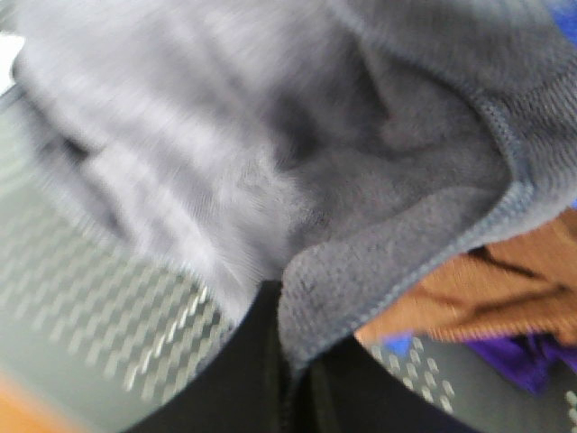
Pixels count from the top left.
[request] I'd like to know the distance between the blue-purple cloth @ x=524, y=356 and the orange-brown cloth @ x=487, y=289. (in centimetres) A rough figure will do. Number only.
[reply] 7
[request] What is the distance between the grey-lavender towel @ x=270, y=116 and the point at x=270, y=55, measured point to point? (in centimetres) A rough figure will do. Number only.
[reply] 2
[request] Given the blue-purple cloth @ x=524, y=356 and the orange-brown cloth @ x=487, y=289, return the one farther from the camera.
[reply] blue-purple cloth
[request] Next, the distance between the point at x=149, y=361 and the point at x=218, y=100. (in centimetres) A rough figure will do. Number only.
[reply] 12
[request] What's the z-distance of the grey-lavender towel @ x=270, y=116 from the camera? (in centimetres) A rough figure will do. Number only.
[reply] 17
[request] From the point at x=319, y=417, how far is the point at x=227, y=136? (in centimetres) A rough figure will do. Number only.
[reply] 14
[request] Hey, which is nearer the camera, the point at x=227, y=136 or the point at x=270, y=55?
[reply] point at x=270, y=55
[request] Distance of the point at x=149, y=361 from the lens? (in centimetres) A rough figure will do. Number only.
[reply] 21
